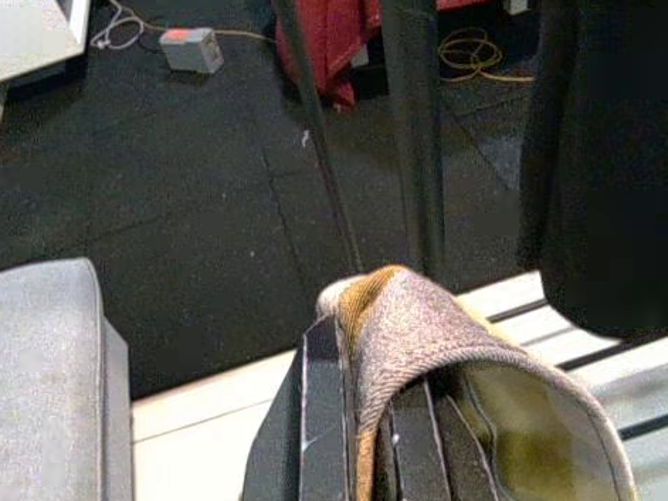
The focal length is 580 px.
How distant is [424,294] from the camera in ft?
0.321

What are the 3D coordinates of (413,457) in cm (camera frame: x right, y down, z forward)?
(1.0, 2.6, 7.2)

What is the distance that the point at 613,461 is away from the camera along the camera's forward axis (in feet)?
0.292

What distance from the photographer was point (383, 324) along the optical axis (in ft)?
0.298

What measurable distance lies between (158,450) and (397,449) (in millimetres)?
1006

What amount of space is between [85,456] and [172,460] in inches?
13.24

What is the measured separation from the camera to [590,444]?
0.299 feet

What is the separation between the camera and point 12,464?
2.056ft

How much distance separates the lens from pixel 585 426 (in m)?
0.089

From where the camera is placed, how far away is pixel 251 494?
0.072 metres

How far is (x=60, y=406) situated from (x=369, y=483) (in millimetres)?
700

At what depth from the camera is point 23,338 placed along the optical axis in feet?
2.430

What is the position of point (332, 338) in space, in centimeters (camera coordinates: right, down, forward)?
(0.0, 1.4, 9.2)

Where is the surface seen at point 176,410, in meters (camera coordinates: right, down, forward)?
(-0.281, 0.286, 1.016)

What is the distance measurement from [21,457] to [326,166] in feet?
1.545

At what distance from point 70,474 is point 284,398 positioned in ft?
2.123

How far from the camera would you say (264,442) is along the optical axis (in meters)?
0.078

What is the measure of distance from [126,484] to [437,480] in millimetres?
781
